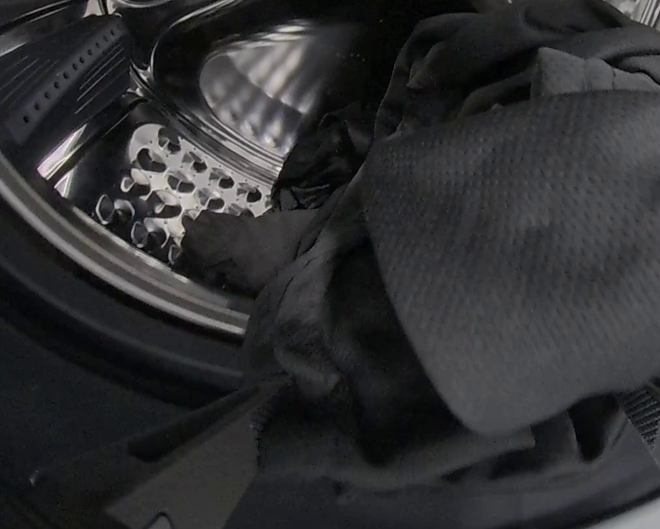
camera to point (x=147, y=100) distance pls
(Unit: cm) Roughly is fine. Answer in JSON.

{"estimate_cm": 27}

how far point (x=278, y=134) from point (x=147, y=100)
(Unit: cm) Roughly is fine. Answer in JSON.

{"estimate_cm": 12}

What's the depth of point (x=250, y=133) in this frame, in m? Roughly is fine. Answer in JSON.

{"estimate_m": 0.31}

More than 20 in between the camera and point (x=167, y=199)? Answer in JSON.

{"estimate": false}

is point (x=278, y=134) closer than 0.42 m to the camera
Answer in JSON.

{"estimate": true}

